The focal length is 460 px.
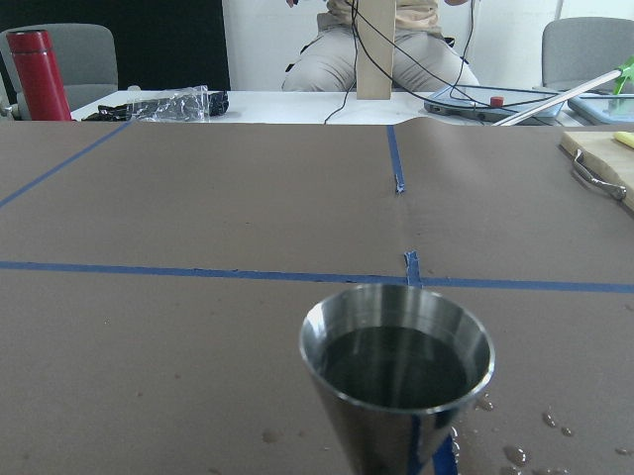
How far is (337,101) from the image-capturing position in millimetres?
1238

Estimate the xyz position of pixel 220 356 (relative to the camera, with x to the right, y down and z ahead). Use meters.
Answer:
(-0.058, 0.070, 0.274)

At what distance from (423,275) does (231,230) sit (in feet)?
0.567

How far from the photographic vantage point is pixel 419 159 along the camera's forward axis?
21.83 inches

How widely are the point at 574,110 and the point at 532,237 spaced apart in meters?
0.871

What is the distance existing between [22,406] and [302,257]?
0.205 m

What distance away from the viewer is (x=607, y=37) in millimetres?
1896

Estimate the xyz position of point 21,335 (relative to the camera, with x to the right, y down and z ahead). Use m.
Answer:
(-0.190, 0.062, 0.294)

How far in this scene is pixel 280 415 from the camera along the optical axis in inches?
9.31

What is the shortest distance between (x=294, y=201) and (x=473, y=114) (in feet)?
2.438

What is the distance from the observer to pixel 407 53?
149.2 cm

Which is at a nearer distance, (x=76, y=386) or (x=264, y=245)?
(x=76, y=386)

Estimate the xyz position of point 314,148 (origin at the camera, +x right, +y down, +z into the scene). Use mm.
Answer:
(-4, -118, 597)

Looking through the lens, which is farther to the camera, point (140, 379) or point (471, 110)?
point (471, 110)

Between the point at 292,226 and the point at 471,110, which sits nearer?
the point at 292,226

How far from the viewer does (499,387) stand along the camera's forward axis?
0.818 feet

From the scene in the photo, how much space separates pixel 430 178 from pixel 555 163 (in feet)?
0.519

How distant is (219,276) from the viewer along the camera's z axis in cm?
34.7

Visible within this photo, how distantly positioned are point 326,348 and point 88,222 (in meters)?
0.370

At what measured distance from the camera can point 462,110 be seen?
1062mm

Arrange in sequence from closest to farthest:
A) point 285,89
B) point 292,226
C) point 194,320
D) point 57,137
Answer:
point 194,320, point 292,226, point 57,137, point 285,89

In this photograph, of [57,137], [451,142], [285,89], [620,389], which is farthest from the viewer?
[285,89]

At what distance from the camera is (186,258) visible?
14.56 inches
